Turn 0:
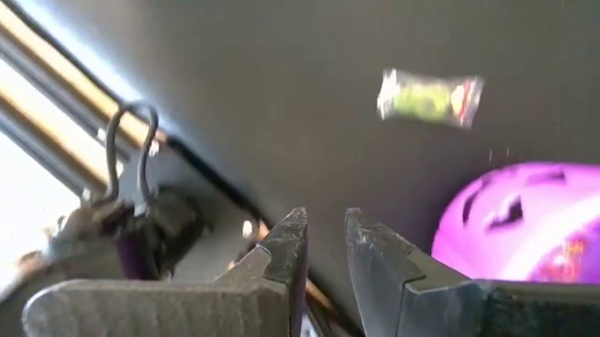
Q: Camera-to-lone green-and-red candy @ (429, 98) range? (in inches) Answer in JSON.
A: {"estimate_in": 10.1}
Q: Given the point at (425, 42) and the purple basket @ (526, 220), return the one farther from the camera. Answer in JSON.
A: {"estimate": "point at (425, 42)"}
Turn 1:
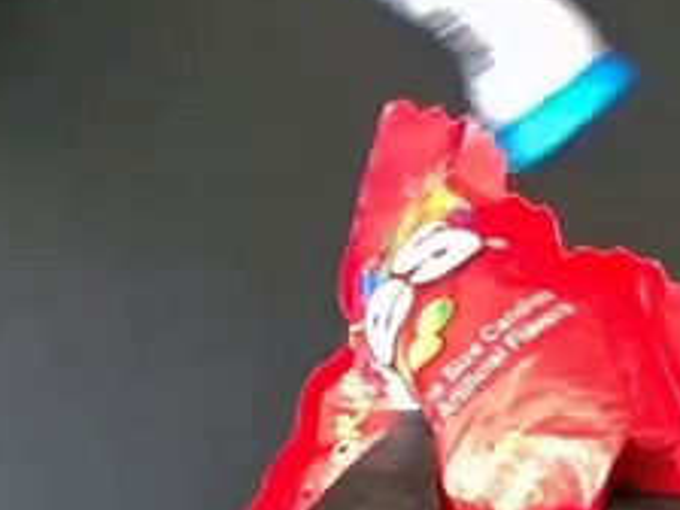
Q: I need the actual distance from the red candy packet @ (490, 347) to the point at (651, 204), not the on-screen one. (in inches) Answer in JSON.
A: {"estimate_in": 8.1}
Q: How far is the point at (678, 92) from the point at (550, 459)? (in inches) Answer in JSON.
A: {"estimate_in": 8.8}
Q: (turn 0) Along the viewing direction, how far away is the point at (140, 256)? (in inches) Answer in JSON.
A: {"estimate_in": 6.1}
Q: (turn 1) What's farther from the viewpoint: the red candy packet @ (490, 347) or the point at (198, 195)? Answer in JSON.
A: {"estimate": "point at (198, 195)"}
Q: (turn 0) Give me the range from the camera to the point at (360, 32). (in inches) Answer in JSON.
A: {"estimate_in": 9.9}
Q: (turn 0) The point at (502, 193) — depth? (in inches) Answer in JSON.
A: {"estimate_in": 7.8}
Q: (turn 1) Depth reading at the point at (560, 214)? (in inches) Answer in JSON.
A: {"estimate_in": 11.1}
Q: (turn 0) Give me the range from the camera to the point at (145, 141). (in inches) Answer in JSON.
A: {"estimate_in": 10.4}
